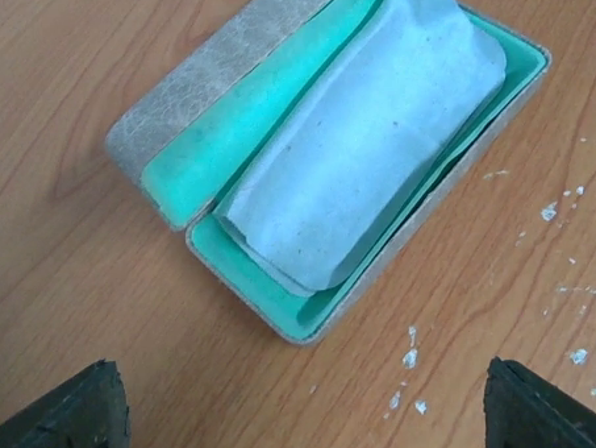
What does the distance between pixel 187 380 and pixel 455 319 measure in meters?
0.104

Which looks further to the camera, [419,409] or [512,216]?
[512,216]

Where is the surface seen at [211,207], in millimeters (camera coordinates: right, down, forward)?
(-34, -7, 204)

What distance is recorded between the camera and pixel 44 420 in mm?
71

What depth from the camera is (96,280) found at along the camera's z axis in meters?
0.214

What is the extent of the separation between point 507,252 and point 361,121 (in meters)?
0.079

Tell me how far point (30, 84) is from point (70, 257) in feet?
0.332

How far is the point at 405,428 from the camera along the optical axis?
18.2cm

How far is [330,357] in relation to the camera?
0.194 m

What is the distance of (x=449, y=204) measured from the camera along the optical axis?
0.212 meters

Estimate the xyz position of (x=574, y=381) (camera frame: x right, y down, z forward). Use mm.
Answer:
(97, 55, 182)

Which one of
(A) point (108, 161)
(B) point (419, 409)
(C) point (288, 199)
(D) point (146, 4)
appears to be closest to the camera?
(B) point (419, 409)

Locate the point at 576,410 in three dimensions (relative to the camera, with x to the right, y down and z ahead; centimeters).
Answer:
(3.9, 2.6, 7.2)

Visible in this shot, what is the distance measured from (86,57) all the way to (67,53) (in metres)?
0.011

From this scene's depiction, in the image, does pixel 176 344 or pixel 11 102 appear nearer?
pixel 176 344

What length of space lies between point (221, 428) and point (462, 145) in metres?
0.141

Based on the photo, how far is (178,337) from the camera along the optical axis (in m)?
0.202

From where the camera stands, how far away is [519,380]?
83 millimetres

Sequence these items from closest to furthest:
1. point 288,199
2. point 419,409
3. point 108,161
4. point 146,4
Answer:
1. point 419,409
2. point 288,199
3. point 108,161
4. point 146,4

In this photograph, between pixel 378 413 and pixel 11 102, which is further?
pixel 11 102

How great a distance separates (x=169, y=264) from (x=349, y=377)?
86 millimetres

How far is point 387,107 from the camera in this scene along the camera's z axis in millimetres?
221

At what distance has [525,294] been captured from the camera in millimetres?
195
